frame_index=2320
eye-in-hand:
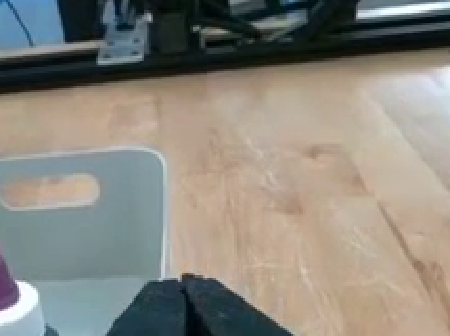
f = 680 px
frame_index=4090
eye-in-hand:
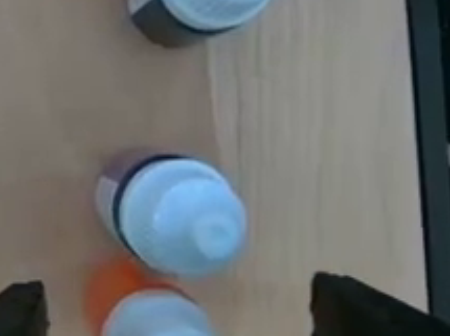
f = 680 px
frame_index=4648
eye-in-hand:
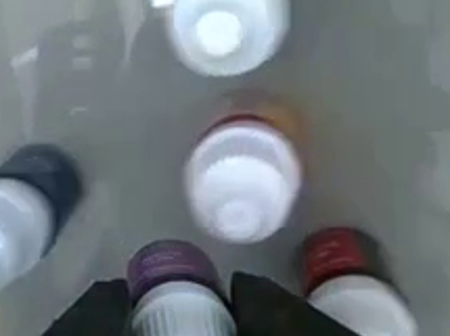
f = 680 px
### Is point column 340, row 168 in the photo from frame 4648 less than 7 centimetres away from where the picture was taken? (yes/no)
No

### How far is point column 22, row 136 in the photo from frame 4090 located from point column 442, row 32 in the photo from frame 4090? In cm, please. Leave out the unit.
9.3

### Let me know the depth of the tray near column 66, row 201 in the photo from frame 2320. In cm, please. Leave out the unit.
40.7

